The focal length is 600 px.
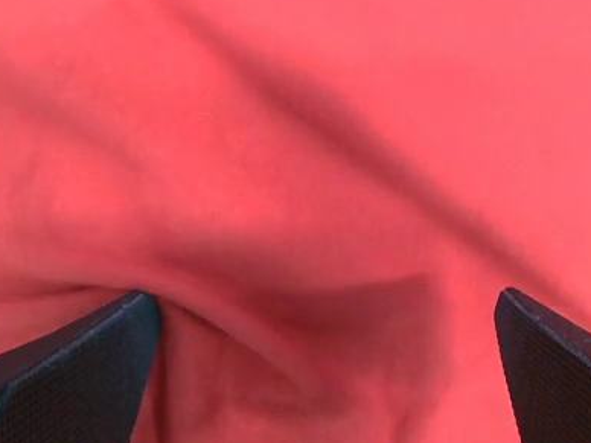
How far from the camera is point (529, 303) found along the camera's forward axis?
5.05 inches

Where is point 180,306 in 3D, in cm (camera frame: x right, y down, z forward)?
(-2.9, 2.2, 15.3)

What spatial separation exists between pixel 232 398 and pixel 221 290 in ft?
0.096

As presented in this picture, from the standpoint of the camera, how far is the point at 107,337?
0.123 m

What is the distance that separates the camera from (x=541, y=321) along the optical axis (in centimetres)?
11.4

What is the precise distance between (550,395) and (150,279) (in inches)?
3.70

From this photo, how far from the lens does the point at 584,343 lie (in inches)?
3.93

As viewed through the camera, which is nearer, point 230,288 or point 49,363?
point 49,363

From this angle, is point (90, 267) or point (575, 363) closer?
point (575, 363)

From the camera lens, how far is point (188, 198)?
147 mm

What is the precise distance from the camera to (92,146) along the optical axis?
14.4 cm

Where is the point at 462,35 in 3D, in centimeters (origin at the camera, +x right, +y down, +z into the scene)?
(4.5, -5.0, 15.7)

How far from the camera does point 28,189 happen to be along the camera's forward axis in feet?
0.466

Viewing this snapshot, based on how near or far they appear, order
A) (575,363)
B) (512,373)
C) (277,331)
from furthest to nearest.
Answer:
(277,331) → (512,373) → (575,363)

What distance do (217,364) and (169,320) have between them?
0.017 metres

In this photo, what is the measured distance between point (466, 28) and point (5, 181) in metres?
0.121

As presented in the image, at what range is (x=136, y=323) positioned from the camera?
0.454 feet

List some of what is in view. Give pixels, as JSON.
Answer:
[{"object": "red cloth", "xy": [345, 160]}]
